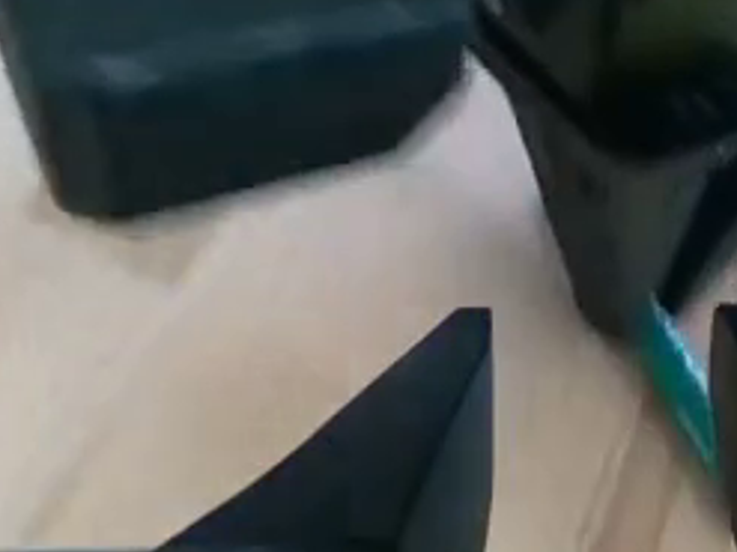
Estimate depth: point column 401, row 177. ~7.4 in
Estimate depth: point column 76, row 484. ~6.4 in
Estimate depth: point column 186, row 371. ~6.8 in
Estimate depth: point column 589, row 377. ~6.7 in
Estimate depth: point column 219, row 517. ~2.6 in
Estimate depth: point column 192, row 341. ~6.8 in
